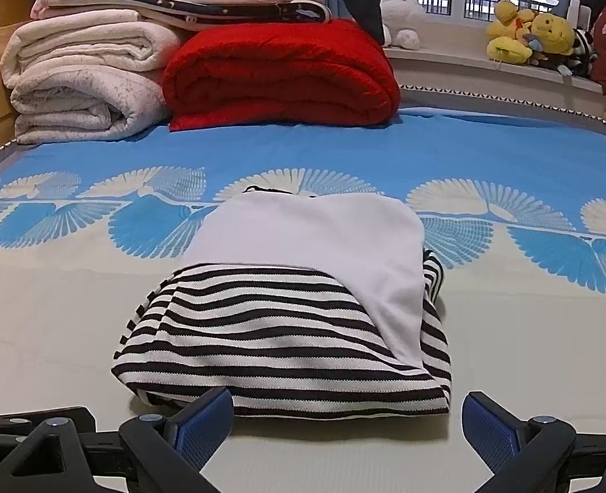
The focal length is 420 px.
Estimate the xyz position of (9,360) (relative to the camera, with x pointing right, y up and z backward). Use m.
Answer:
(-0.329, -0.113, -0.378)

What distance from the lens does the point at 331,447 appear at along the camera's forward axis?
0.287 metres

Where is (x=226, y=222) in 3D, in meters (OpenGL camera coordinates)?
(-0.078, 0.025, -0.434)

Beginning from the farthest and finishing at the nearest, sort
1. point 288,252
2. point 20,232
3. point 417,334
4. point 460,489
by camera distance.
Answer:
point 20,232, point 288,252, point 417,334, point 460,489

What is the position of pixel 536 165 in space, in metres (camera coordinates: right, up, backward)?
(0.487, 0.185, -0.801)

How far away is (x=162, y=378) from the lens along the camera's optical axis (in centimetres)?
29.3

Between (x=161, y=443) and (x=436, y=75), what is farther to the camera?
(x=436, y=75)

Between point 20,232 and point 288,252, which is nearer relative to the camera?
point 288,252

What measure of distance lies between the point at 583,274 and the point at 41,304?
2.254 ft

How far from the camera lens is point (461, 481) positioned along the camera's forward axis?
25.2 centimetres

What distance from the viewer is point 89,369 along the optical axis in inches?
14.47

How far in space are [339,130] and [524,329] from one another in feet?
2.329

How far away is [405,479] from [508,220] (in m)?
0.454

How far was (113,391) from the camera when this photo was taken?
13.50 inches

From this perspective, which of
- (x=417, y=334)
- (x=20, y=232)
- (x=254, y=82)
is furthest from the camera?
(x=254, y=82)

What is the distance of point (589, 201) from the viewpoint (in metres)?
0.651

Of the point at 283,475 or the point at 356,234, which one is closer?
the point at 283,475

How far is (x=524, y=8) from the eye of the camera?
1.321 m

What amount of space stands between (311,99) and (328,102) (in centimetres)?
4.0

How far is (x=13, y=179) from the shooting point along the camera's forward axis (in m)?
0.887

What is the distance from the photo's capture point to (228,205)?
1.537ft

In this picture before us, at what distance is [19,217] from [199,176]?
370 millimetres

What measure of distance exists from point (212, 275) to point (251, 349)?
0.081 m
